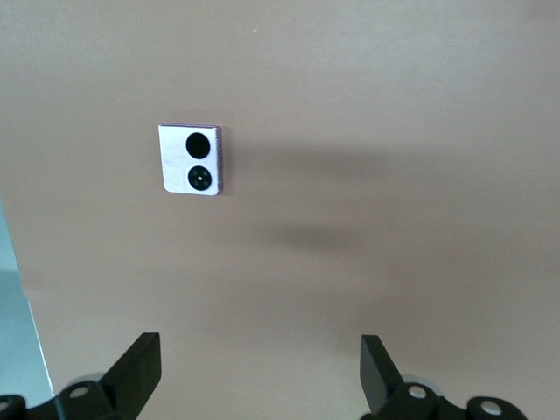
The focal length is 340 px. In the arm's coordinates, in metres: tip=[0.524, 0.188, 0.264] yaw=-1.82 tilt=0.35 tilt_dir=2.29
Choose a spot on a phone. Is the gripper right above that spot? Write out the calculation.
Phone: at (192, 158)
Spot straight below the gripper: (318, 185)
Offset right in the image ≈ -0.150 m
Offset up in the image ≈ 0.032 m
Image right, in the arm's axes = (cos(yaw), sin(yaw)) = (cos(-1.82), sin(-1.82)) = (-0.247, -0.969)
Image up, in the arm's axes = (-sin(yaw), cos(yaw)) = (0.969, -0.247)
Move = offset right * image right + offset up * image up = -0.150 * (-0.247, -0.969) + 0.032 * (0.969, -0.247) = (0.068, 0.137) m
Target = tip + move = (0.524, 0.188) + (0.068, 0.137) = (0.592, 0.325) m
Distance to move = sqrt(0.068^2 + 0.137^2) = 0.153 m
Lined up (within 0.02 m)? 0.153 >= 0.02, so no
